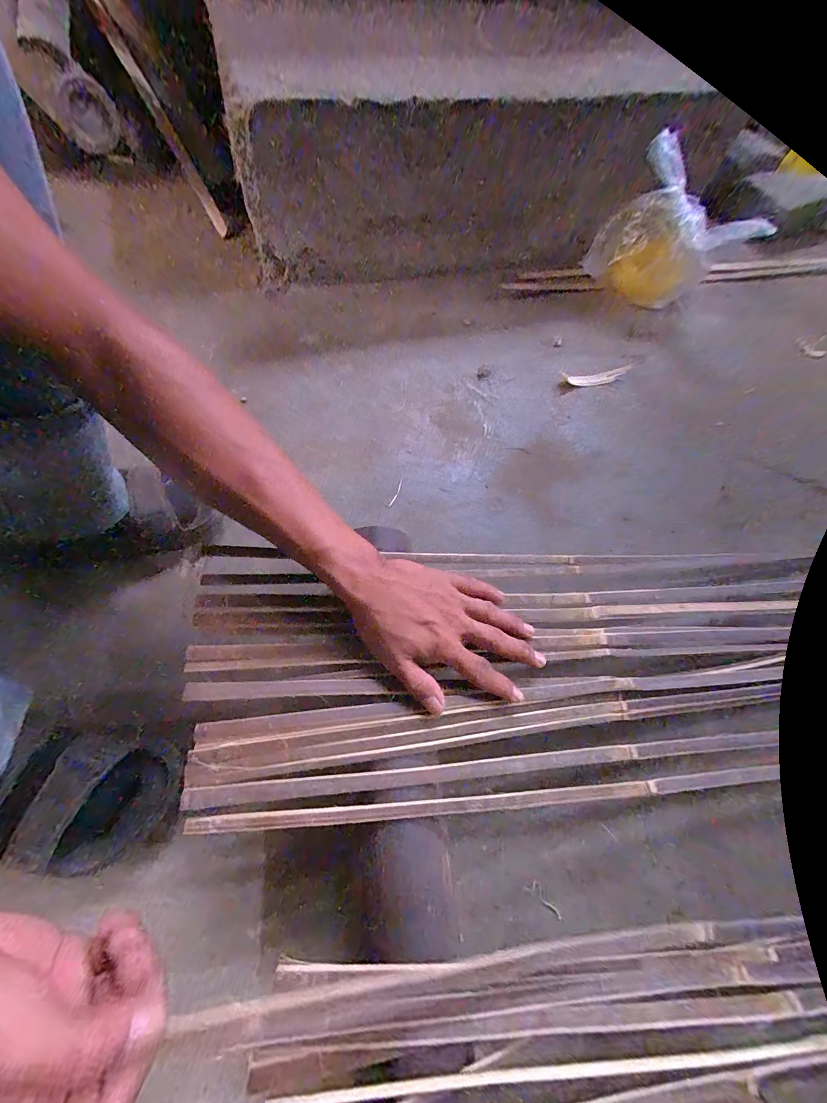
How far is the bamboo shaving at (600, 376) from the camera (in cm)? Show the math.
Edges: (560, 381), (631, 368)
Actual size ≈ 10.9 cm
Apparent size = √((631 − 560)² + (381 − 368)²) = 72 px
Focal length ≈ 380 px
Depth = focal length × actual size / apparent size = 380 × 10.9 / 72 = 57.5 cm
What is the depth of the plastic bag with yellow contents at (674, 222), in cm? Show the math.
Edges: (684, 163), (583, 271)
Actual size ≈ 22.6 cm
Apparent size = √((684 − 583)² + (271 − 163)²) = 148 px
Depth = focal length × actual size / apparent size = 380 × 22.6 / 148 = 58.0 cm
